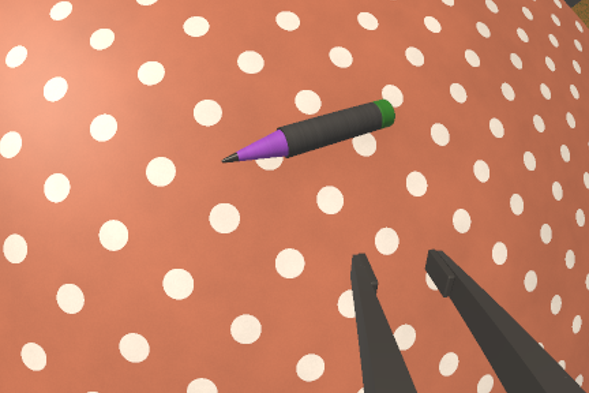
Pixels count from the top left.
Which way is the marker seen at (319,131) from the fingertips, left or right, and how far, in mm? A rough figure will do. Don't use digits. nineteen millimetres left
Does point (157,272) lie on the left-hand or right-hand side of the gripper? left
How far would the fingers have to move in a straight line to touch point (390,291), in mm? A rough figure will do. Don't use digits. sixty-four millimetres
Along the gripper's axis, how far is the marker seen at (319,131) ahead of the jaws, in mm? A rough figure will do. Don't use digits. sixty-two millimetres
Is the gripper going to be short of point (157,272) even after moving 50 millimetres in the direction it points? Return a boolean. false
